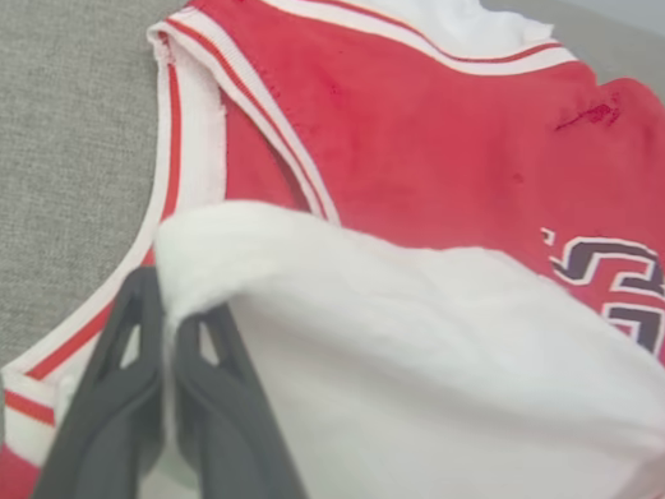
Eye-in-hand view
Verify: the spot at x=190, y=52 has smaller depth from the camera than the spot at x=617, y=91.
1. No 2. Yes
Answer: 2
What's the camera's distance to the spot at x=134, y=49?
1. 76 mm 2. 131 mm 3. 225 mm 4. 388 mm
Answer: 3
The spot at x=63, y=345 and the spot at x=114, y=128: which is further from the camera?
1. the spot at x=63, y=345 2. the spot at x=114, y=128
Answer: 2
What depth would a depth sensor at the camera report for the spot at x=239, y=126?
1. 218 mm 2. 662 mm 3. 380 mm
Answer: 1
